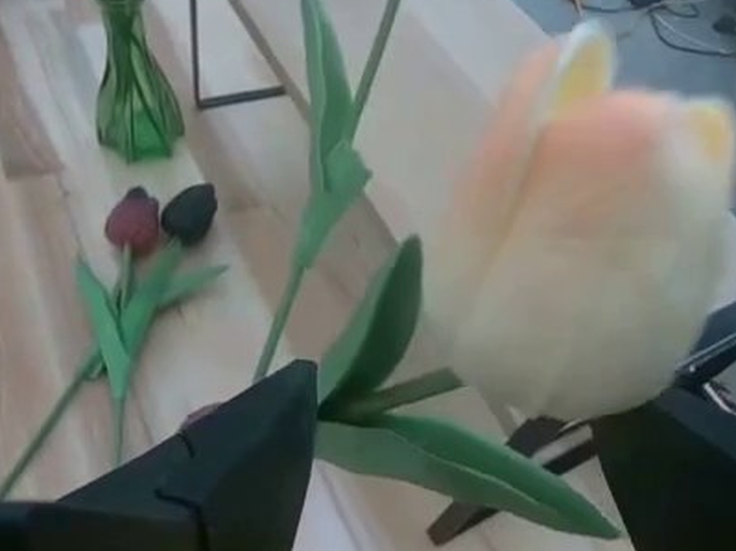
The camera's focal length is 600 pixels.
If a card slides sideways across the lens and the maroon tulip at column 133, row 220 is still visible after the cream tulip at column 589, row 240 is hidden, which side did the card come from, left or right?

Right.

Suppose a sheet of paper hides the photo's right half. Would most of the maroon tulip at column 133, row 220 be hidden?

No.

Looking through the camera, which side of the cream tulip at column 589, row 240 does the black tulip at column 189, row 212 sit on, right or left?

Left.

